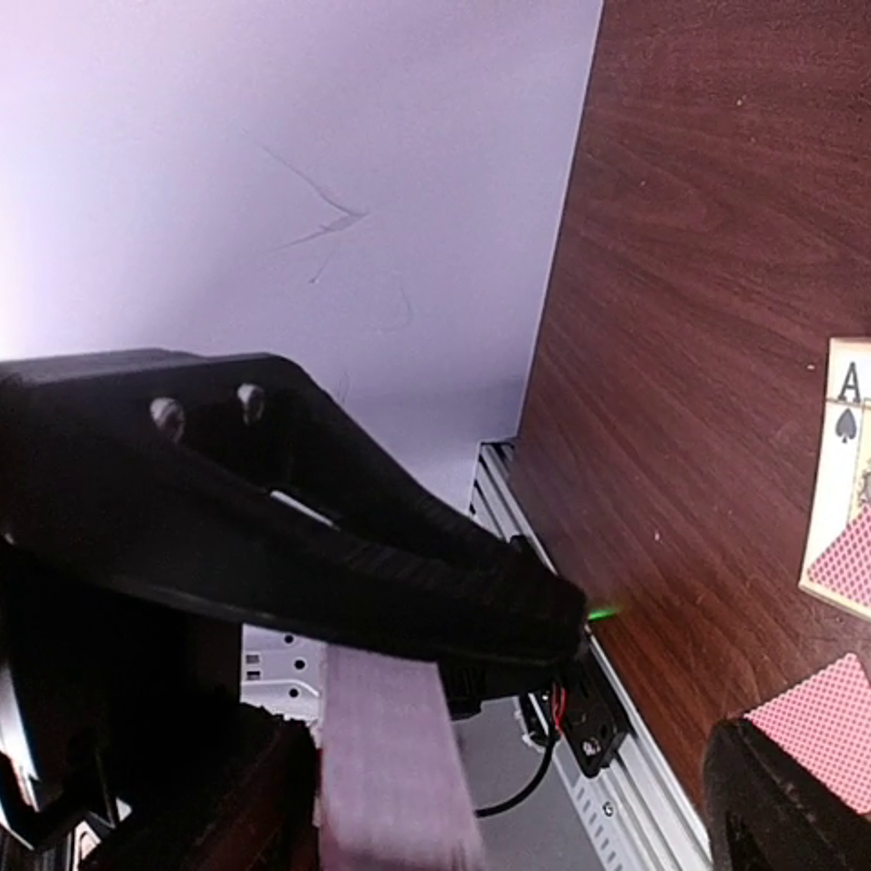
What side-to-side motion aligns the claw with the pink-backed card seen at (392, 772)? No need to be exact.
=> The lateral shift required before the jaws line up with the pink-backed card seen at (392, 772) is 0.01 metres left.
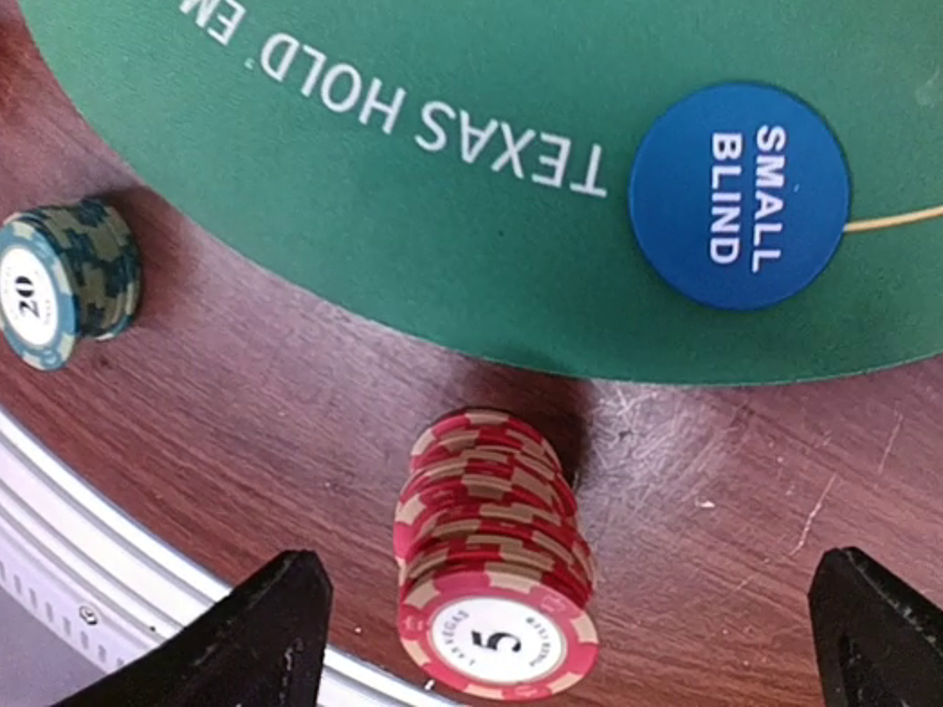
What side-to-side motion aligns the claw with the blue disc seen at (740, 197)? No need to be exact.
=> The lateral shift required before the jaws line up with the blue disc seen at (740, 197) is 0.04 metres right.
